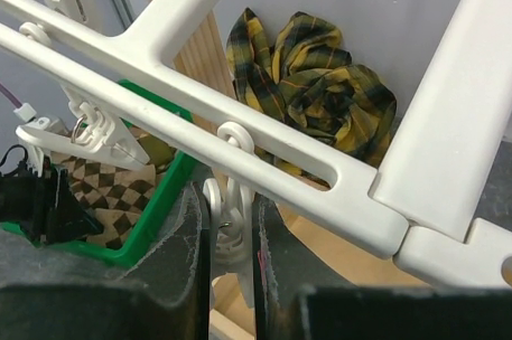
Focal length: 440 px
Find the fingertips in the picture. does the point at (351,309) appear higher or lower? Lower
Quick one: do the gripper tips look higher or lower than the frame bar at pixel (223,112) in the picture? Lower
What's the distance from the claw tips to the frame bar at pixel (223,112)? Roughly 0.042 meters
